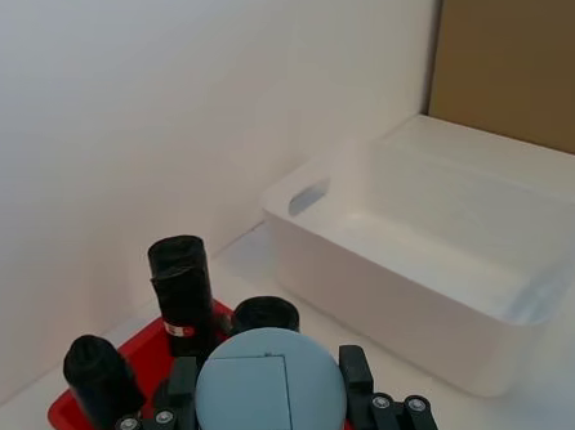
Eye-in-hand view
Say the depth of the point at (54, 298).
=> 19.6 inches
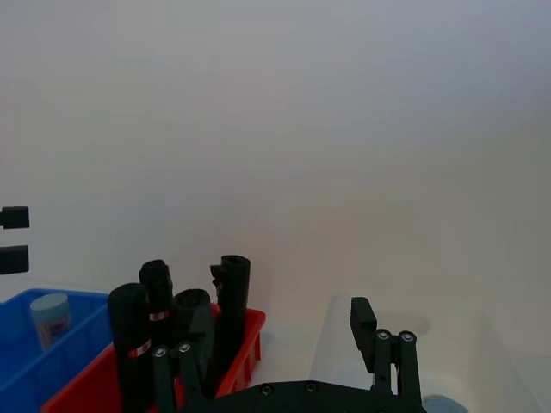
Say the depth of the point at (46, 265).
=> 30.5 inches
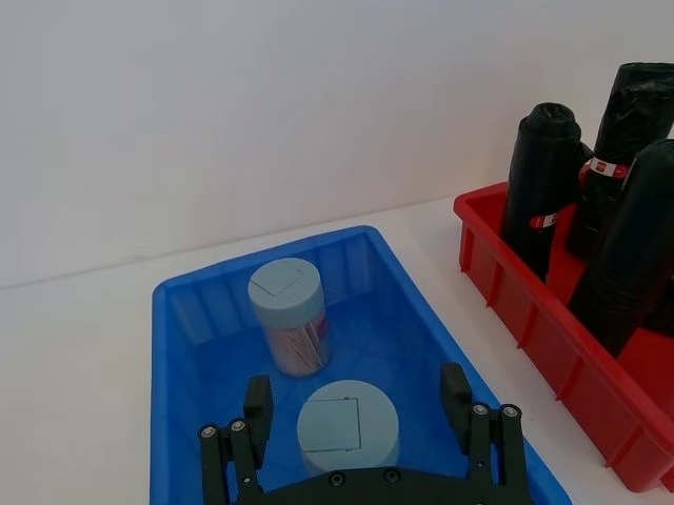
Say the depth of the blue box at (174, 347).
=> 10.8 inches
